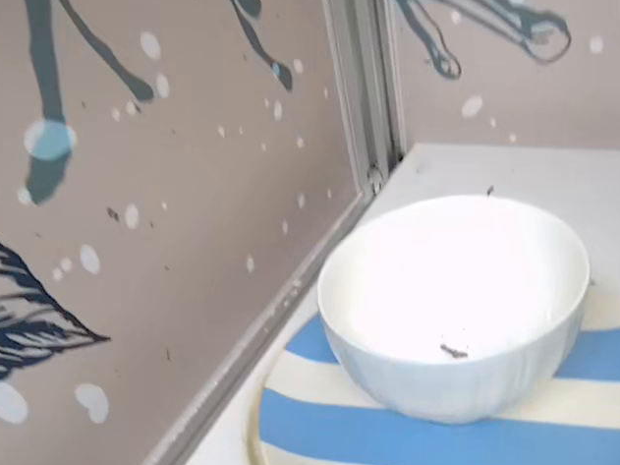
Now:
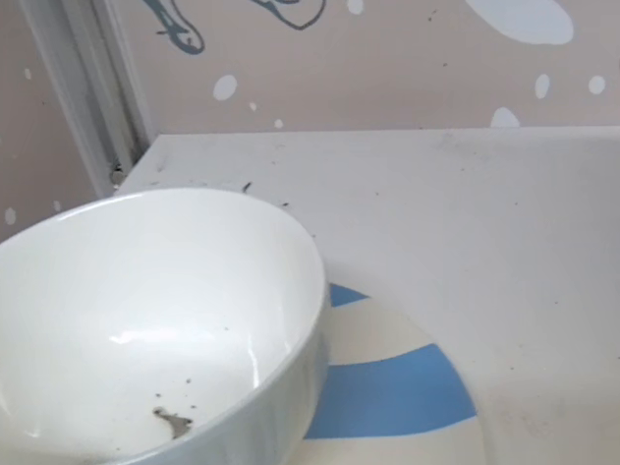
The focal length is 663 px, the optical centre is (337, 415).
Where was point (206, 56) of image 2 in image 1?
[461, 81]
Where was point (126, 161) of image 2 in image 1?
[383, 161]
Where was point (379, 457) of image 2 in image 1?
[600, 394]
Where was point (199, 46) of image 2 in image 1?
[457, 73]
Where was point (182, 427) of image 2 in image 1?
[460, 358]
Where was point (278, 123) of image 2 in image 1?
[513, 137]
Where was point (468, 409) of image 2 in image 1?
out of view
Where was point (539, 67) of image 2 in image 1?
out of view
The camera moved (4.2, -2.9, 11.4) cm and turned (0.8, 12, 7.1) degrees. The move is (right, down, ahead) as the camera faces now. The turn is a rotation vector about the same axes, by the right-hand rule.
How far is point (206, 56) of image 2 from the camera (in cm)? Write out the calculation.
Same point in image 1: (461, 81)
Lens distortion: small, but non-square pixels can throw off triangulation
Depth by eye ≈ 43.7 cm
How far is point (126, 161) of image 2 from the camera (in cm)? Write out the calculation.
Same point in image 1: (383, 161)
Lens distortion: small, but non-square pixels can throw off triangulation
Depth by eye ≈ 46.9 cm
